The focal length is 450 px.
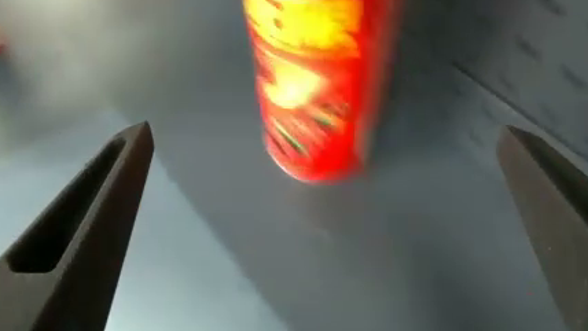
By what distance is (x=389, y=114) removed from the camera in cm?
32.4

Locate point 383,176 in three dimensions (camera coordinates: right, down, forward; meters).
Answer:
(0.059, 0.007, 0.298)

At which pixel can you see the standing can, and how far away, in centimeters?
(319, 43), 19.7 centimeters

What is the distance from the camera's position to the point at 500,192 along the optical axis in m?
0.289

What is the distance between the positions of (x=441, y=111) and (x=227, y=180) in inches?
6.02

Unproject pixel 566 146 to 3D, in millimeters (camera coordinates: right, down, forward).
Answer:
(148, -10, 243)

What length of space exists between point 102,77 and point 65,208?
0.296 metres

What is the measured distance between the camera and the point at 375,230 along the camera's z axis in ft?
0.912

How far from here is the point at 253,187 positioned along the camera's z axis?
0.297m

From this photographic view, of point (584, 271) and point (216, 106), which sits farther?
point (216, 106)

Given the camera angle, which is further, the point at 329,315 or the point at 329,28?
the point at 329,315

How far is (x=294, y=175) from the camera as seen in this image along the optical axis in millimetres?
295

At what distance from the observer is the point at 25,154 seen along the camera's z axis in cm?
31.7

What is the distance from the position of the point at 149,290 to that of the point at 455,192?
7.75 inches

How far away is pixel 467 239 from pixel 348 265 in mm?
75

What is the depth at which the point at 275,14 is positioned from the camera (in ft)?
0.627

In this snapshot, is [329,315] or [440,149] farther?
[440,149]

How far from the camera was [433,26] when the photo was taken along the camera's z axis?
27.2 cm
